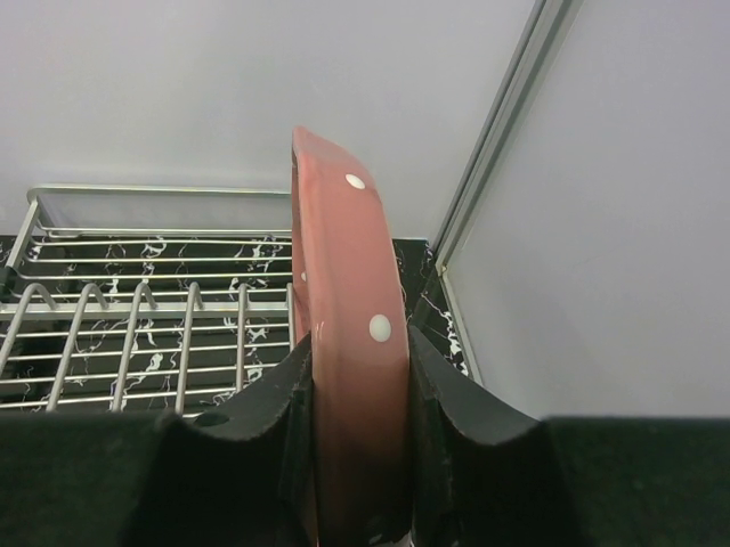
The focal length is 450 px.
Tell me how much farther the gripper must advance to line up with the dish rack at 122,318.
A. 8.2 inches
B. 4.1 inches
A.
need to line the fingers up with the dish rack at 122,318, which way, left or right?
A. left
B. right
A.
